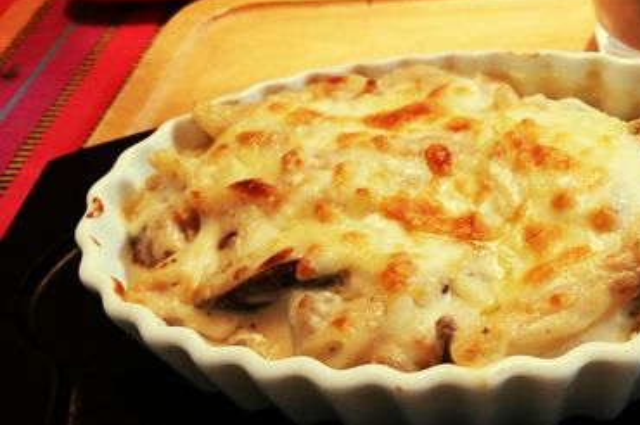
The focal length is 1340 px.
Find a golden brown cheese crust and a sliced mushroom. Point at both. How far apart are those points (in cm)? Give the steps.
Golden brown cheese crust: pixel (440, 227), depth ≈ 33.3 cm
Sliced mushroom: pixel (267, 287), depth ≈ 33.1 cm
Offset across the image ≈ 4.5 cm
Depth offset = 33.3 − 33.1 = 0.2 cm
Total distance = √(offset across the image² + depth offset²) = √(4.5² + 0.2²) = 4.5 cm
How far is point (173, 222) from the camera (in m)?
0.363
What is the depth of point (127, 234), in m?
0.374
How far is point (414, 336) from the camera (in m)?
0.312
